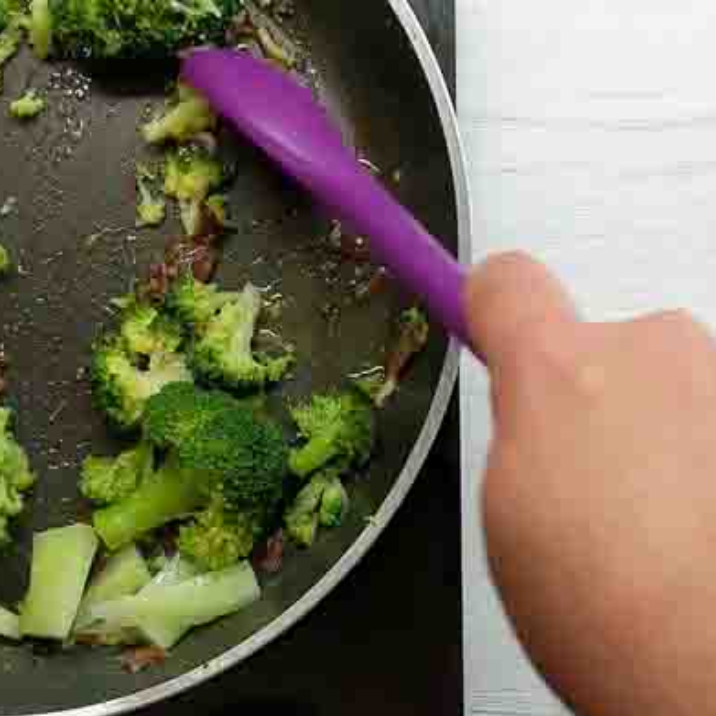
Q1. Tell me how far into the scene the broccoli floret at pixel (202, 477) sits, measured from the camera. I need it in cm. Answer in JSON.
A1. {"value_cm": 59}

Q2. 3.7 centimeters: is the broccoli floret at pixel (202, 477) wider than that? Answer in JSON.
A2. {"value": true}

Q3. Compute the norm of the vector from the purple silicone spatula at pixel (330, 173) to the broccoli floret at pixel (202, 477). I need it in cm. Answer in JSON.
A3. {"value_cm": 10}

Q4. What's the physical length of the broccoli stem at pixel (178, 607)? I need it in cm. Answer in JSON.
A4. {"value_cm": 5}

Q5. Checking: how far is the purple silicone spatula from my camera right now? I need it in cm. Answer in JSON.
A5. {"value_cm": 58}

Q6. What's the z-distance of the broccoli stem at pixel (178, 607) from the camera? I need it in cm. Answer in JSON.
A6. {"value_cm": 61}

